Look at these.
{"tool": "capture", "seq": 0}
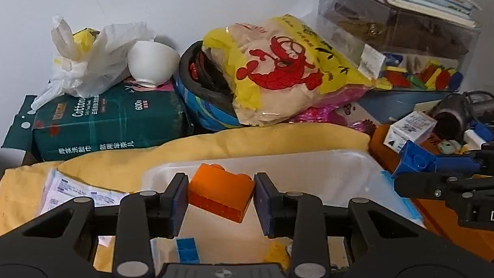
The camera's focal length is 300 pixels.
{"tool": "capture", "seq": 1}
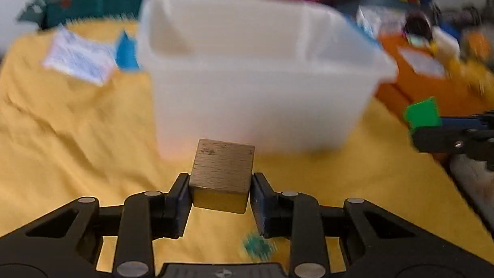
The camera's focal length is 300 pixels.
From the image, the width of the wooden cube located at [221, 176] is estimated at 29 mm.
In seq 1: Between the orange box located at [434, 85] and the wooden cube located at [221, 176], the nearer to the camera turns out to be the wooden cube.
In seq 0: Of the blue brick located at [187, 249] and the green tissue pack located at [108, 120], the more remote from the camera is the green tissue pack.
